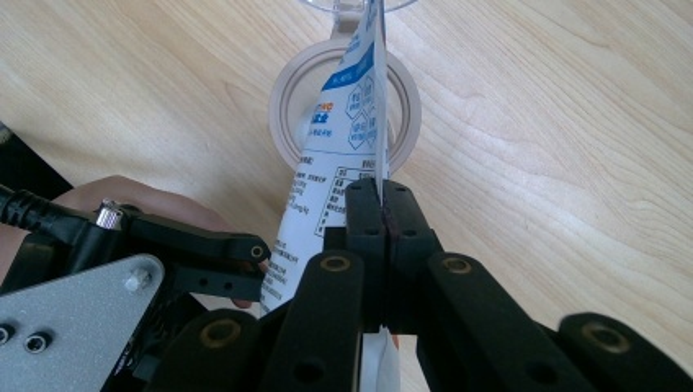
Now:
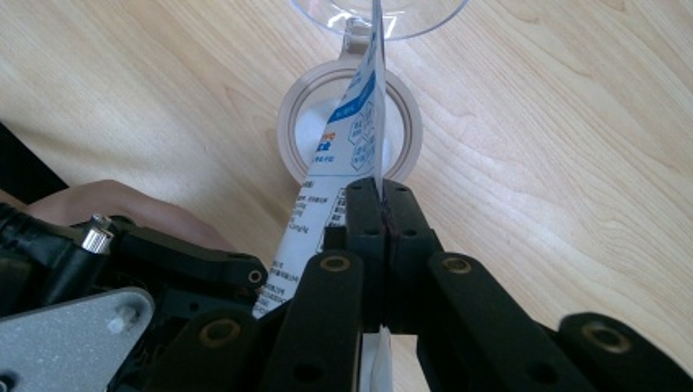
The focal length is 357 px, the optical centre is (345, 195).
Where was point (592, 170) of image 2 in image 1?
[615, 147]
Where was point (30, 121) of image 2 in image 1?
[38, 128]
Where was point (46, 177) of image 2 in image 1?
[58, 182]
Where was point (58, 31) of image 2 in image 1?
[61, 39]
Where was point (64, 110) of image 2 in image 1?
[70, 115]
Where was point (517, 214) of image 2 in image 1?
[534, 198]
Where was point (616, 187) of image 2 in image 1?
[644, 163]
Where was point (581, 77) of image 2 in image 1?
[597, 48]
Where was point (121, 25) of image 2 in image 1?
[120, 28]
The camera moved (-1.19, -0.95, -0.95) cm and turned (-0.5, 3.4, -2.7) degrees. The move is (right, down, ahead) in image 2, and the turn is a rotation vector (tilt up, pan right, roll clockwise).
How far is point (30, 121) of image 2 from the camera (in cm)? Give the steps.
Same point in image 1: (38, 128)
Lens distortion: small
Without the rotation = (38, 128) rotated by (0.5, -3.4, 2.7) degrees = (2, 105)
Parallax in x = 2 - 30 = -28 px
Pixels from centre = 2 - 345 = -343 px
Depth = (focal length × move right - pixels from centre × move ahead) / parallax = (357 × (-1.19) - (-343) × (-0.95)) / (-28) = (-424.83 - 325.85) / (-28) = -750.68 / (-28) = 26.8 cm
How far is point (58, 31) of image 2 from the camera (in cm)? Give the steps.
Same point in image 1: (61, 39)
Lens distortion: small
Without the rotation = (61, 39) rotated by (0.5, -3.4, 2.7) degrees = (32, 13)
Parallax in x = 32 - 58 = -26 px
Pixels from centre = 32 - 345 = -313 px
Depth = (focal length × move right - pixels from centre × move ahead) / parallax = (357 × (-1.19) - (-313) × (-0.95)) / (-26) = (-424.83 - 297.35) / (-26) = -722.18 / (-26) = 27.8 cm
